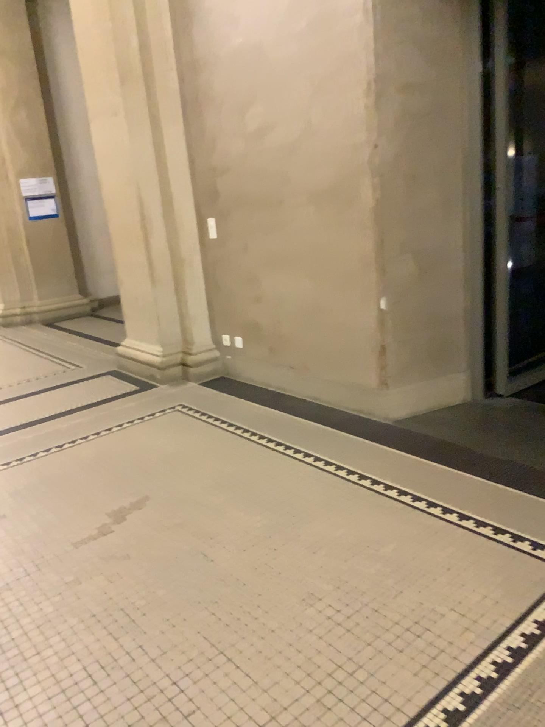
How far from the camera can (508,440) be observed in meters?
3.22

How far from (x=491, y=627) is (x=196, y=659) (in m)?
0.93

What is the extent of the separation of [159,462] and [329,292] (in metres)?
1.43

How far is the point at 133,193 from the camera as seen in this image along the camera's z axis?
468cm

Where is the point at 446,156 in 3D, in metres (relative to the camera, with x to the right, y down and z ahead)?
(0.98, -1.12, 3.42)

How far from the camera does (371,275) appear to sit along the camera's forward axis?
3412mm

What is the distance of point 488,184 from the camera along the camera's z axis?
3.55 meters

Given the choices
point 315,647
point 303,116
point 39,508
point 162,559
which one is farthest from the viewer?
point 303,116

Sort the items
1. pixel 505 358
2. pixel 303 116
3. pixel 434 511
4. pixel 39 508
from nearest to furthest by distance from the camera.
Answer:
1. pixel 434 511
2. pixel 39 508
3. pixel 303 116
4. pixel 505 358

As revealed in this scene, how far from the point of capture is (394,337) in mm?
3557

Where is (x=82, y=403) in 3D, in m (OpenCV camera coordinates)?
(-1.38, 0.35, 4.43)

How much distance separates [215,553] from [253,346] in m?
2.22

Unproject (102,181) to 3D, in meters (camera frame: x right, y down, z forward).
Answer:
(-1.33, -1.37, 4.77)

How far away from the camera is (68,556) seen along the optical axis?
2.52m

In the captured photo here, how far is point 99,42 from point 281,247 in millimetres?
2056

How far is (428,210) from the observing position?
11.3 ft

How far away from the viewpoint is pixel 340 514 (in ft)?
8.69

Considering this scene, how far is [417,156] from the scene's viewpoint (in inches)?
132

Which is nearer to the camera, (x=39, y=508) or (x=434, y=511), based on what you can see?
(x=434, y=511)

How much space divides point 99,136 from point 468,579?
4.04 metres

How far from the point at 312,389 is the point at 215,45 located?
2.34m

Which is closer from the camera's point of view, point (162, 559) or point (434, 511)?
point (162, 559)

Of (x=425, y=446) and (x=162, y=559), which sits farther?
(x=425, y=446)
